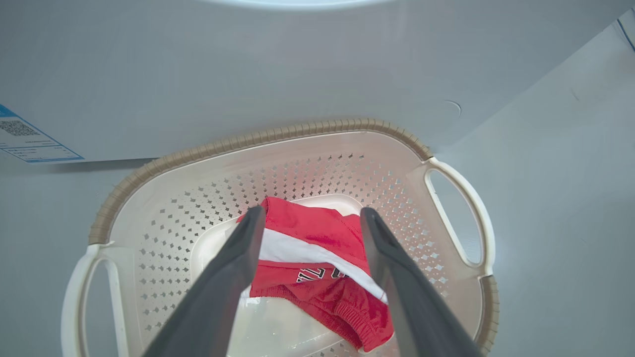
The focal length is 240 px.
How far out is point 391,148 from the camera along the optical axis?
206 mm
